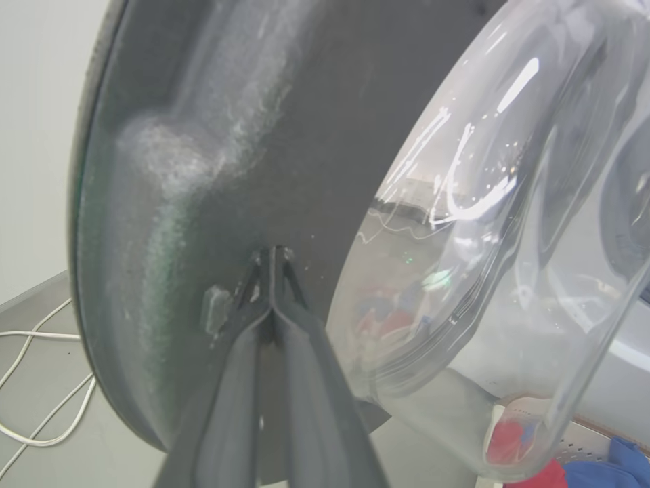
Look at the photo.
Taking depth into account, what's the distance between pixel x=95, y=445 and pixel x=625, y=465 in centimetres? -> 79.7 cm
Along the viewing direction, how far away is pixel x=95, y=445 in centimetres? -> 51.7 cm
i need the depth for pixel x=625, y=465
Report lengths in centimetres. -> 47.3 cm
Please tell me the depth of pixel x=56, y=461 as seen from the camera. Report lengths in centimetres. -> 49.3 cm
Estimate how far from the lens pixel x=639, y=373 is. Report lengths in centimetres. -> 48.8 cm
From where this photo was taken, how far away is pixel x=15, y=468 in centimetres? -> 47.2 cm
